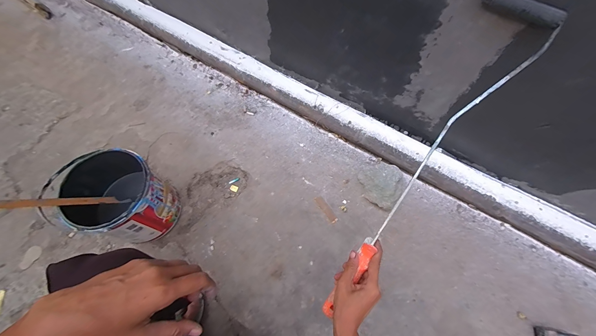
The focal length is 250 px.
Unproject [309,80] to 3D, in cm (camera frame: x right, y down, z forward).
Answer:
(3.5, -27.4, 79.8)

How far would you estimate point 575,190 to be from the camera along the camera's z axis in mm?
596

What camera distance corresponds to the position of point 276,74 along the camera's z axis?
2.639 feet

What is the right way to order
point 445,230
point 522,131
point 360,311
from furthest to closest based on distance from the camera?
1. point 445,230
2. point 522,131
3. point 360,311

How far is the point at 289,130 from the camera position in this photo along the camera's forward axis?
82.8cm

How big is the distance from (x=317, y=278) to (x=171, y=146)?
1.887 feet

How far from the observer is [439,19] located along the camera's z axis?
1.523 ft

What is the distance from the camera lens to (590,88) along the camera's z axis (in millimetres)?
425

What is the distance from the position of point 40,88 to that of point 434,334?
54.15 inches

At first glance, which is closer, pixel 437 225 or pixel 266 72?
pixel 437 225

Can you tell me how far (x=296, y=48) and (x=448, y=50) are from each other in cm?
38.8

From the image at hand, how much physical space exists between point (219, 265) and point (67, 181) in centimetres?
39.1

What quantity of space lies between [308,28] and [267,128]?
0.32 m

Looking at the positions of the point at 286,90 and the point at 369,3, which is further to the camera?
the point at 286,90

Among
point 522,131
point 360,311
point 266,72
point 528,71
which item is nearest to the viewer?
point 360,311

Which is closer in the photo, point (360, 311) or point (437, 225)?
point (360, 311)

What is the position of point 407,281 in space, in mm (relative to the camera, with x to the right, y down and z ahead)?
(280, 289, 652)

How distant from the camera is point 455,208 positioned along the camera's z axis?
728 millimetres

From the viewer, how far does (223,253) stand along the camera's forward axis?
66.7 centimetres

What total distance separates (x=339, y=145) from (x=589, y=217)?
0.66 metres

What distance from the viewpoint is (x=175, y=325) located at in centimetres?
26.3

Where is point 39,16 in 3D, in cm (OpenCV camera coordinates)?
(-98.8, -57.8, 97.2)

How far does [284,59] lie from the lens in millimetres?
782
